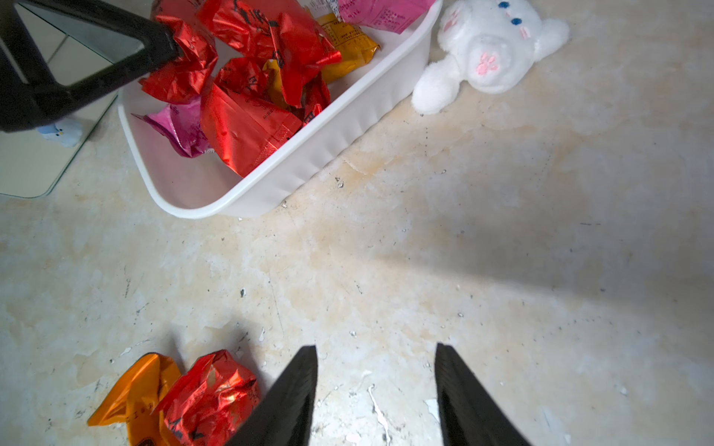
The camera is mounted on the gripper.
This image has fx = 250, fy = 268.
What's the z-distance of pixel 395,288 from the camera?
The distance between the lens and pixel 395,288 is 194 millimetres.
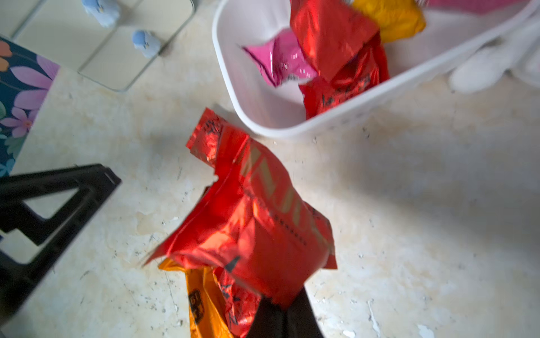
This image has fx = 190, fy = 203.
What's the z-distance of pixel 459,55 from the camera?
The distance between the lens and pixel 459,55 is 130 millimetres.
